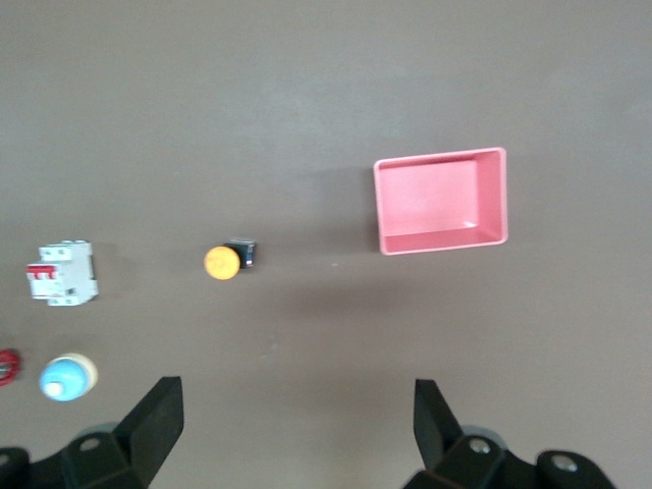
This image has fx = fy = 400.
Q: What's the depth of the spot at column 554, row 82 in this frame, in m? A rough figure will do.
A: About 0.48 m
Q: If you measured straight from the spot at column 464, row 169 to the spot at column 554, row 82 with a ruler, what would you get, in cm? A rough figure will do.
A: About 15 cm
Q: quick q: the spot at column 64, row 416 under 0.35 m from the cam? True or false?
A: False
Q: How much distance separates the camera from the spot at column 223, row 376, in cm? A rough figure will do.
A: About 56 cm
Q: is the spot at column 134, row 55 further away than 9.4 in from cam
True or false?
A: True
